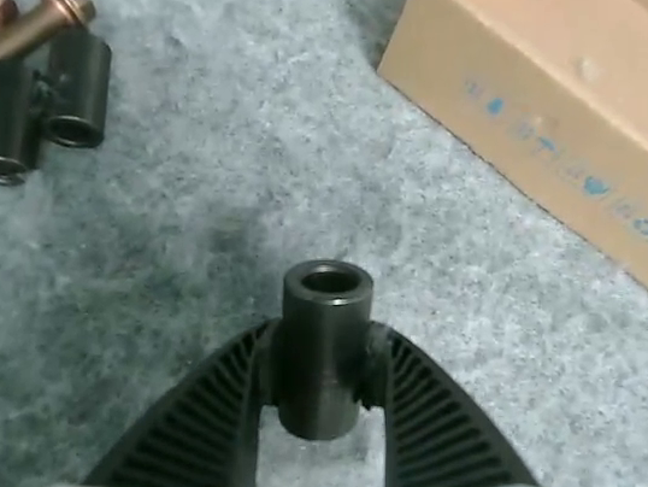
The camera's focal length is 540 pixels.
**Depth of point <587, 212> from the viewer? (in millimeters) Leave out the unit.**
196

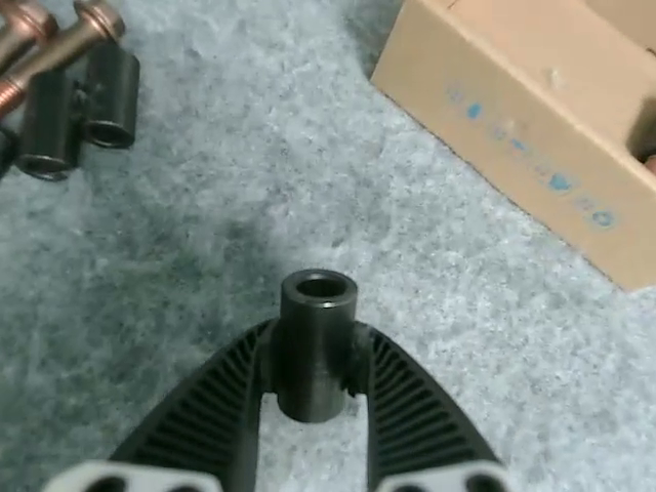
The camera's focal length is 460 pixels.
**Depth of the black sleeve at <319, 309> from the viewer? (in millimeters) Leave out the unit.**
108

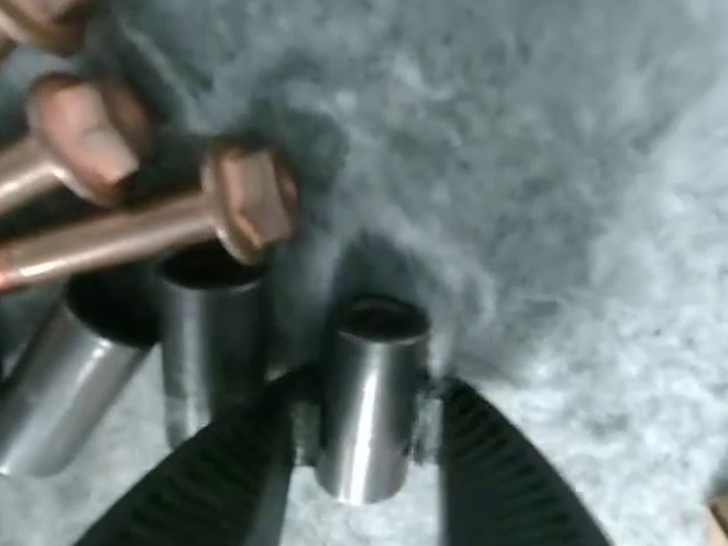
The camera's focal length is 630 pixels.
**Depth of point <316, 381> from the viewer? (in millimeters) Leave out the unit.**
116

